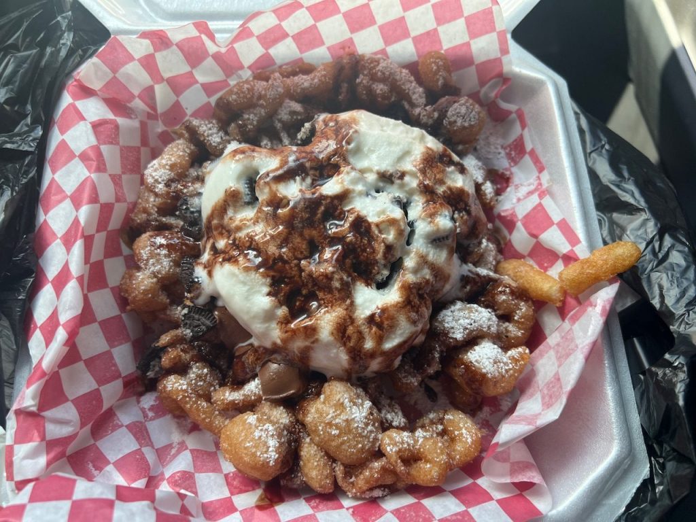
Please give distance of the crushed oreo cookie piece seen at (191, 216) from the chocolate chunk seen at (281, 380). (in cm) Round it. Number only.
8

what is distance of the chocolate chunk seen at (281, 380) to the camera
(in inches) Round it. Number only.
12

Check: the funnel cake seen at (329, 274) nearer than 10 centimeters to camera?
nope

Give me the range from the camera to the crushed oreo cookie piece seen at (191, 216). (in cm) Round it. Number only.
34

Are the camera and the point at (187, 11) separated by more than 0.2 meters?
yep

